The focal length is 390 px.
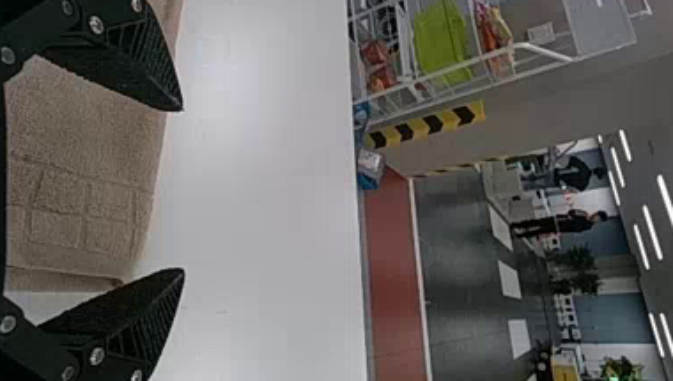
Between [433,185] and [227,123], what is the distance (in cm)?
385.7

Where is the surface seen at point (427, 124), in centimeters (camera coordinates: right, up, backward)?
(57.2, 41.2, -242.7)

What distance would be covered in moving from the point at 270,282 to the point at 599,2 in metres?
1.933

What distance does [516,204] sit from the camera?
774.1 cm

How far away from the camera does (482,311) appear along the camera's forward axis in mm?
4769

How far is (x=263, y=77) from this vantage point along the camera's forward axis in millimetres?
472

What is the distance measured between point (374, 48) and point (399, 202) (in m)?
1.580

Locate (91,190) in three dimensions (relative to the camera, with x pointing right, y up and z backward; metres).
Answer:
(-0.174, 0.000, -0.267)

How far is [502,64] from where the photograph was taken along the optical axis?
1.699m

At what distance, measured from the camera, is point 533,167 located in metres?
7.437

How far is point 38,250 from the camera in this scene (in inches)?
9.28

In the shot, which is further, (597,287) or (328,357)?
(597,287)

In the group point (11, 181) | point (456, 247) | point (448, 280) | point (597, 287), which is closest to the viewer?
point (11, 181)

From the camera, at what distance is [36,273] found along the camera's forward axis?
23.3cm

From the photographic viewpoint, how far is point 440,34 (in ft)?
5.698

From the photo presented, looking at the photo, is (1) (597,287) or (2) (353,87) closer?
(2) (353,87)

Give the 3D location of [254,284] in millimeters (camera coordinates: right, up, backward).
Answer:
(-84, -95, -388)

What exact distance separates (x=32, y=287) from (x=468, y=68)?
1.791 m

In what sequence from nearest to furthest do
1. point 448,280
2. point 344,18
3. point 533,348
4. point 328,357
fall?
point 328,357
point 344,18
point 448,280
point 533,348

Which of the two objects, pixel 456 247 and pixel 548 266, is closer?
pixel 456 247

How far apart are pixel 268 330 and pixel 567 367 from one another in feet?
29.418

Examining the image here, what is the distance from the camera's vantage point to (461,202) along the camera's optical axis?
4971 mm

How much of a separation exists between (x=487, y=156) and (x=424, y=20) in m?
1.426
